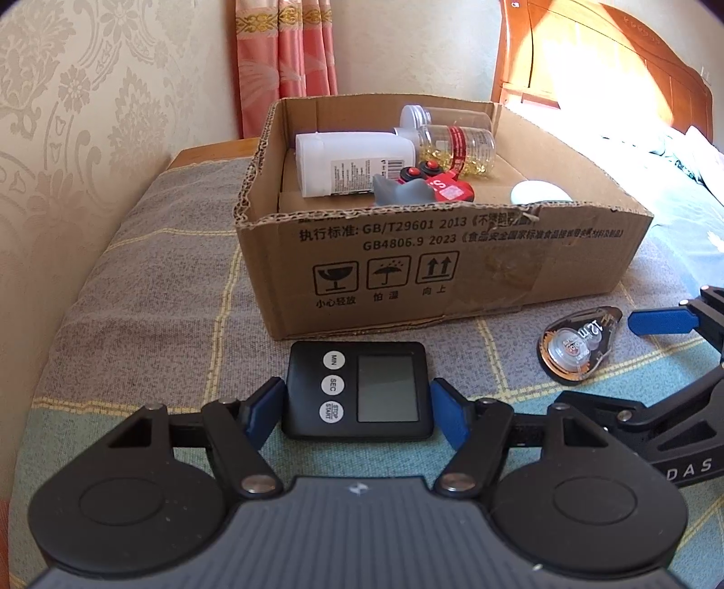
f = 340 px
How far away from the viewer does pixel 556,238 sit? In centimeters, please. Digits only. 15.3
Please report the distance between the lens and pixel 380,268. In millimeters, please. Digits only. 150
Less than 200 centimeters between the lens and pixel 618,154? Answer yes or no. yes
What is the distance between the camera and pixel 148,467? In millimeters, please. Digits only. 56
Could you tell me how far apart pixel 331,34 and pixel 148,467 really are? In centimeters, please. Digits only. 111.5
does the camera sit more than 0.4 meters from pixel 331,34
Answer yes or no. yes
